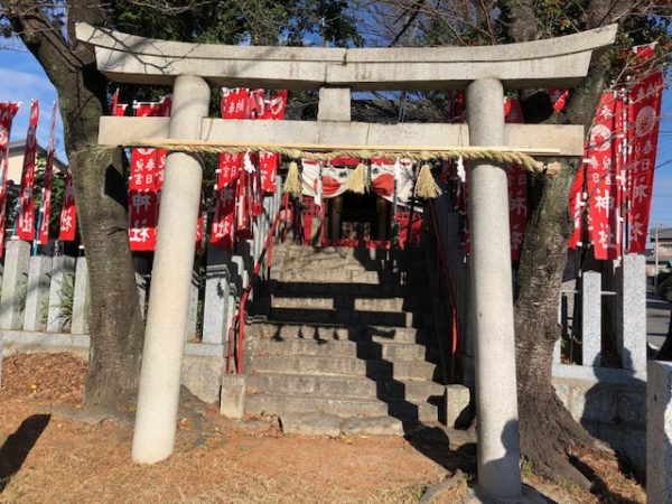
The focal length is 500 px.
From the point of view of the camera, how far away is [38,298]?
7.68 meters

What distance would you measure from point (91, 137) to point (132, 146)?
1.43m

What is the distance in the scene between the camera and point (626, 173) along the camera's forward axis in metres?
6.15

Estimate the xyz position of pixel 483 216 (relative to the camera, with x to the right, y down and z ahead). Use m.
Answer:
(1.40, -0.33, 4.72)

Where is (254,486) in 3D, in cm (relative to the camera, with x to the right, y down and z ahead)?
(-72, 209, 445)

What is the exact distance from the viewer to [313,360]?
23.1 feet

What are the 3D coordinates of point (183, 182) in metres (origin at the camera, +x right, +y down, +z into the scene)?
(-1.53, -0.70, 4.98)

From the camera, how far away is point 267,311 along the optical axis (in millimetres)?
8195

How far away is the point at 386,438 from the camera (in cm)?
588

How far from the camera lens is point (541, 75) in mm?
4738

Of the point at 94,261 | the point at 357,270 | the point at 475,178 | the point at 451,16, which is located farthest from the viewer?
the point at 357,270

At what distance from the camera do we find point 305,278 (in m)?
9.19

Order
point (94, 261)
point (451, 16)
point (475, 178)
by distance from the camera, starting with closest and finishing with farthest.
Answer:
point (475, 178) < point (94, 261) < point (451, 16)

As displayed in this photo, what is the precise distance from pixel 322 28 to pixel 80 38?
840 centimetres

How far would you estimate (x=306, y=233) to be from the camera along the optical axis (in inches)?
602

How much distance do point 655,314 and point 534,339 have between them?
2328cm

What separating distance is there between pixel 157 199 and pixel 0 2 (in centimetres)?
284

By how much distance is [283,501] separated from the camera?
423 cm

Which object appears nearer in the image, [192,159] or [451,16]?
[192,159]

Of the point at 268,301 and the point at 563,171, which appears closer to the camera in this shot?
the point at 563,171

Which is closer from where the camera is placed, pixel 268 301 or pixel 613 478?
pixel 613 478

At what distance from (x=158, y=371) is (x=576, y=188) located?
5336 millimetres

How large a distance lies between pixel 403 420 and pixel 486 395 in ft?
6.17
